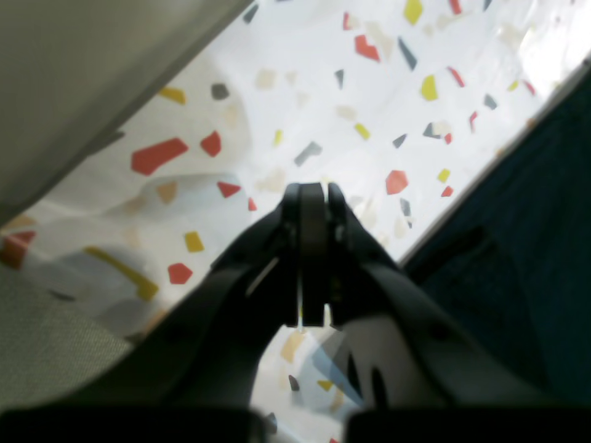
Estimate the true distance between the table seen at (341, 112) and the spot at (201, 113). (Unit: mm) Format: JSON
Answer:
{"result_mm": 63}
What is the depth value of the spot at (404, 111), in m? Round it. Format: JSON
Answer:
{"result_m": 0.17}
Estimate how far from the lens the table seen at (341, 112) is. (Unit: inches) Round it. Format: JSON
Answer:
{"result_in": 6}
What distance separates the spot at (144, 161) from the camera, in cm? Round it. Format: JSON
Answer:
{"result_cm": 13}
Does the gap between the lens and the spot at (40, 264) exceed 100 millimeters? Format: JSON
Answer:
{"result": true}
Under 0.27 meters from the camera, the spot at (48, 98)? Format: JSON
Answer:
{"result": true}
